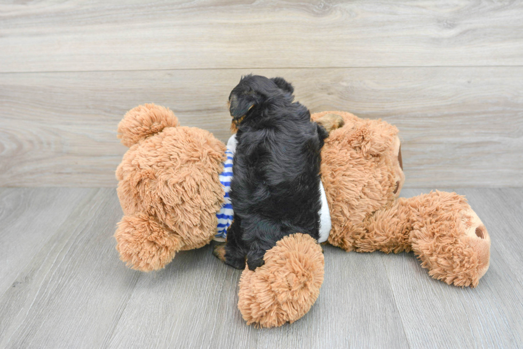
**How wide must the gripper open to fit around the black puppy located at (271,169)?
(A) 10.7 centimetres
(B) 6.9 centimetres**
A

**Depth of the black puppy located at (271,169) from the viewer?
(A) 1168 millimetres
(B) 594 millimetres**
B

